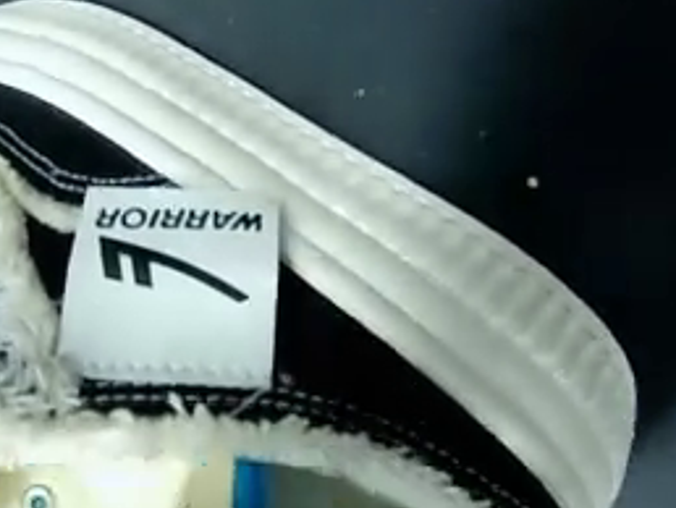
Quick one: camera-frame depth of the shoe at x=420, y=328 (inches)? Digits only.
3.4
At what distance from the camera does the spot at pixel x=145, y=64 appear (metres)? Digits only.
0.117
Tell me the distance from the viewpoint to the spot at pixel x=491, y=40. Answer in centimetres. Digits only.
8.5
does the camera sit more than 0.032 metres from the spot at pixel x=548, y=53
Yep.
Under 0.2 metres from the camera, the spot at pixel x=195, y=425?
Yep.
